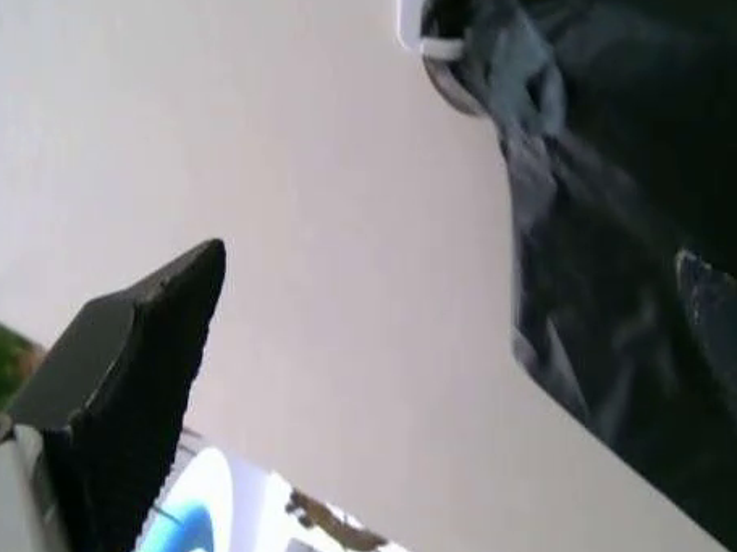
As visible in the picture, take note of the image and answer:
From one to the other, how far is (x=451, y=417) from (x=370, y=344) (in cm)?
9.3

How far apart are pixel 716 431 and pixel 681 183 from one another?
0.107 metres

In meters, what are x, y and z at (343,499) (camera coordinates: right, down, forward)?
(-0.032, 0.218, 0.697)

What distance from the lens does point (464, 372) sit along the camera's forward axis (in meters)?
0.454

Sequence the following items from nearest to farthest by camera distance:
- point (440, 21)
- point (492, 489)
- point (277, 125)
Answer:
1. point (440, 21)
2. point (277, 125)
3. point (492, 489)

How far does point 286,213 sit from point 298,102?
0.089m

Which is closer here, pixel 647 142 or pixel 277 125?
pixel 647 142

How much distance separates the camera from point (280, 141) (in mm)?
399

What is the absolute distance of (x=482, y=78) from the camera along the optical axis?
25.3cm

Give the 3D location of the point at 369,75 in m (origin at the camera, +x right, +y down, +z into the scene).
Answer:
(0.001, -0.096, 0.334)

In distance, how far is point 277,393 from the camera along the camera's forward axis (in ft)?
2.029

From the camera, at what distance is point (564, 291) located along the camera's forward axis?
302 millimetres

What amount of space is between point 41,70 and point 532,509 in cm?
55.9

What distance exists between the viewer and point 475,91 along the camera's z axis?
10.18 inches

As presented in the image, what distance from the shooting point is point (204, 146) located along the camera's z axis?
1.451 feet

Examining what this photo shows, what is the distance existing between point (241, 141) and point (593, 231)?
270 millimetres

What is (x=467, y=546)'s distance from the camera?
0.629 meters

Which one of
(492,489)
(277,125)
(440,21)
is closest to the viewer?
(440,21)

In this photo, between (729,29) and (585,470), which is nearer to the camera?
(729,29)

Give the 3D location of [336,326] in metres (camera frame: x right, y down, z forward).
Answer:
(-0.029, 0.035, 0.495)

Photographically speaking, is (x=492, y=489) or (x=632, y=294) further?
(x=492, y=489)

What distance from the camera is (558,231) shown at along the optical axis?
11.33 inches

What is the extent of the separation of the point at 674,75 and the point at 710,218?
56 millimetres
